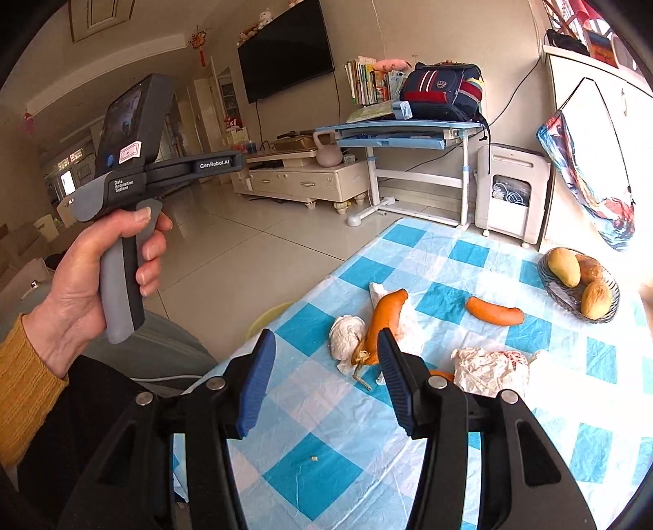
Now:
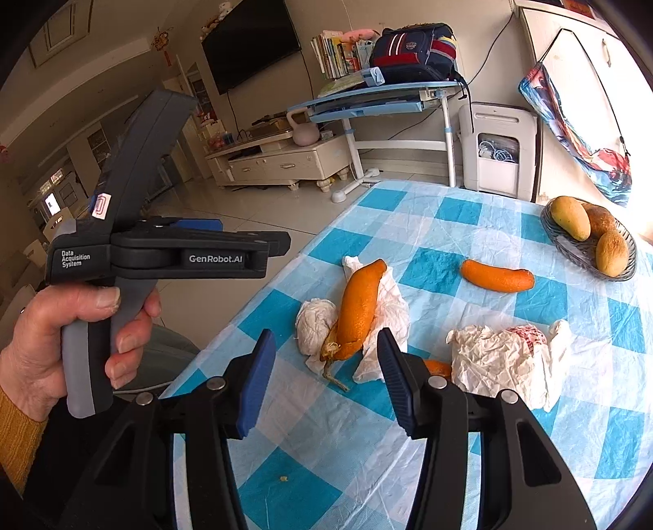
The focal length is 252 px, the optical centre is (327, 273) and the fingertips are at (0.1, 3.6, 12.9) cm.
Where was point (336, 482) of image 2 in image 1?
[359, 461]
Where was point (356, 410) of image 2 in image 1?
[378, 405]
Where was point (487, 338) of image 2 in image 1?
[482, 356]
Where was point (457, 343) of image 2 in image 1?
[459, 358]
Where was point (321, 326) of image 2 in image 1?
[352, 337]
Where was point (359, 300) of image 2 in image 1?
[385, 320]
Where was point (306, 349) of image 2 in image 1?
[338, 355]
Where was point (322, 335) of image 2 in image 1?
[353, 345]
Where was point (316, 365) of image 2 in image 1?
[346, 369]
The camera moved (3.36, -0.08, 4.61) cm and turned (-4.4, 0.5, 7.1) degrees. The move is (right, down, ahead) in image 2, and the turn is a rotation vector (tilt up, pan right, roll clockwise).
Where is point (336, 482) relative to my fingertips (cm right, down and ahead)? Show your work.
In image 1: (359, 461)
Lens distortion: too large to triangulate
Depth by eye: about 11.4 cm
Right of the camera: about 0.6 cm
Down from the camera: about 12.7 cm
Offset = (right, down, depth) - fingertips = (0.6, 12.7, 11.4) - (0.1, 3.6, 12.9) = (0.5, 9.1, -1.5) cm
Would closing now pinch that exact spot? no
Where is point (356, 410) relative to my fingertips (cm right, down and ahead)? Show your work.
In image 1: (378, 405)
Lens distortion: too large to triangulate
Depth by eye: about 14.9 cm
Right of the camera: about 2.0 cm
Down from the camera: about 9.1 cm
Offset = (right, down, depth) - fingertips = (2.0, 9.1, 14.9) - (0.1, 3.6, 12.9) = (1.9, 5.5, 2.0) cm
Would closing now pinch that exact spot? no
